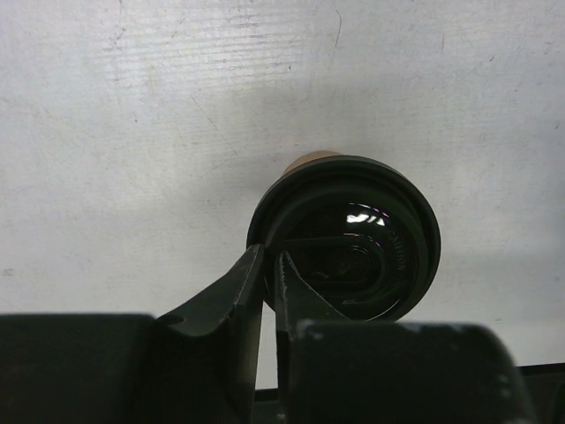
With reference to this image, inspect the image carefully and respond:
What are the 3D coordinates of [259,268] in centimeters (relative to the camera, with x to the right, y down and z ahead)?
(-0.7, 1.8, 12.0)

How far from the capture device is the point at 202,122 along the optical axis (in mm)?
231

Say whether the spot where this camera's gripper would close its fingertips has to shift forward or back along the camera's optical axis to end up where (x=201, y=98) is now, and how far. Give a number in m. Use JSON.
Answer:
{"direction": "forward", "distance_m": 0.076}

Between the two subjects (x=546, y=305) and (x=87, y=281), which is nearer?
(x=87, y=281)

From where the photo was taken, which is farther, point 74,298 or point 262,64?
point 74,298

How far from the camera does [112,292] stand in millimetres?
273

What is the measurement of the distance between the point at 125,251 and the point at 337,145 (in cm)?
17.5

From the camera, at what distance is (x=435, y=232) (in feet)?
0.49

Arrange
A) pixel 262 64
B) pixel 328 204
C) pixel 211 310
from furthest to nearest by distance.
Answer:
1. pixel 262 64
2. pixel 328 204
3. pixel 211 310

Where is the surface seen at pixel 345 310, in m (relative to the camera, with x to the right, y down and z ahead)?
(0.029, 0.043, 0.157)

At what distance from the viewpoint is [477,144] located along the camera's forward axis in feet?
0.81

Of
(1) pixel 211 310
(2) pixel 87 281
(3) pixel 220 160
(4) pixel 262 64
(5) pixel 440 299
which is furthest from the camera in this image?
(5) pixel 440 299

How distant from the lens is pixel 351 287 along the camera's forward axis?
15.3cm

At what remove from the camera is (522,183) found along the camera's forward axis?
257 millimetres

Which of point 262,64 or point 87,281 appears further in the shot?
point 87,281

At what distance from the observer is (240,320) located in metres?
0.08

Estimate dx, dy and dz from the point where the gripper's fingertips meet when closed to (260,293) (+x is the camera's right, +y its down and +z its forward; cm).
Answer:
(-0.1, 0.5, -5.0)

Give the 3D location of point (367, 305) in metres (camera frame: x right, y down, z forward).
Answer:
(0.039, 0.040, 0.156)

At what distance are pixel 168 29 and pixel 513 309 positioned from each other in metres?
0.35

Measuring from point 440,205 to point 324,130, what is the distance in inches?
4.18

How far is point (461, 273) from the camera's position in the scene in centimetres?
28.3

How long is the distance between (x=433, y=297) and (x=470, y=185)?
0.10 m

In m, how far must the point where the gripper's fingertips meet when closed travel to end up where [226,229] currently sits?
0.12

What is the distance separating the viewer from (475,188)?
25.7 centimetres

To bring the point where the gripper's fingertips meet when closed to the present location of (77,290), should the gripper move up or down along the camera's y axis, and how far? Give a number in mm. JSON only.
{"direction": "down", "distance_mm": 41}

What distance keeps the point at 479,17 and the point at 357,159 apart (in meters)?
0.15

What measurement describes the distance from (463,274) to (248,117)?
0.696 ft
